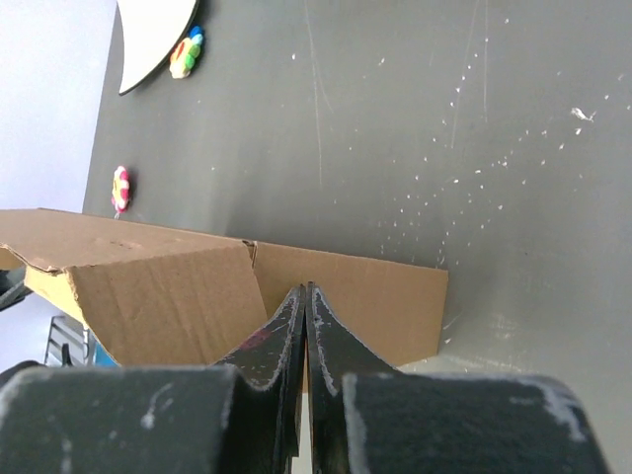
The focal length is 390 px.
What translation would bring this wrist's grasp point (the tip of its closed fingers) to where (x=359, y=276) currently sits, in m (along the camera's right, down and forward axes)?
(0.025, -0.002, 0.039)

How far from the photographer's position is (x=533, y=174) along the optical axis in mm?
242

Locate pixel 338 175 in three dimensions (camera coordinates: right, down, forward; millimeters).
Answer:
(20, -58, 343)

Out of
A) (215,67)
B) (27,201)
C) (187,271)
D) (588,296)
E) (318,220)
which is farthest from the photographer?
(27,201)

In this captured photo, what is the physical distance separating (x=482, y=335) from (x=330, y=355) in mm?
202

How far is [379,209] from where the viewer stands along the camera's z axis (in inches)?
12.28

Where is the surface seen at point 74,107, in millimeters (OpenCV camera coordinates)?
(-462, -255, 732)

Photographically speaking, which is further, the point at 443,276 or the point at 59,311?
the point at 59,311

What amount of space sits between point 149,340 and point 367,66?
0.306m

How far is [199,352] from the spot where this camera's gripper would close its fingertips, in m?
0.048

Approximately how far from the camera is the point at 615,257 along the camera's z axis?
0.212m

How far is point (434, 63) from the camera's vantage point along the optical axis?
295mm

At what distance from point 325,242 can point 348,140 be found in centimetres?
9.2

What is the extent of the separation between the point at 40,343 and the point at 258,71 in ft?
2.254

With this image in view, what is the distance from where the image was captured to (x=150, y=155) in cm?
57.4

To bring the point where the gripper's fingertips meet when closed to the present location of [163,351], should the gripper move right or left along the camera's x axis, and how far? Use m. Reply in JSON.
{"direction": "left", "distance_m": 0.038}

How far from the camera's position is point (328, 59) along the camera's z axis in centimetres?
36.7

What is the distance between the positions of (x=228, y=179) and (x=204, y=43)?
0.685ft

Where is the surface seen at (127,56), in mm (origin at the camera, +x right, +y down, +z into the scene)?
(-307, -300, 625)

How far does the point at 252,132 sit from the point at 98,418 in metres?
0.420

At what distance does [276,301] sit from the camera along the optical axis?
0.481ft

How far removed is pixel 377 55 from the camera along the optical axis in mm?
330

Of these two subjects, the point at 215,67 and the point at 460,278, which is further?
the point at 215,67

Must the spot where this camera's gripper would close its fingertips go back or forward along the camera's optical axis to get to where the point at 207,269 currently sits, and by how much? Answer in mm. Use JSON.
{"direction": "back", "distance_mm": 28}

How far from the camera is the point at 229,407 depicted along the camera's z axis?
3.1cm

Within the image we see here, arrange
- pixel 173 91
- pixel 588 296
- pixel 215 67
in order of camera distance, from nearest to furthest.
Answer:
pixel 588 296
pixel 215 67
pixel 173 91

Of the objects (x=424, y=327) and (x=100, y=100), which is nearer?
(x=424, y=327)
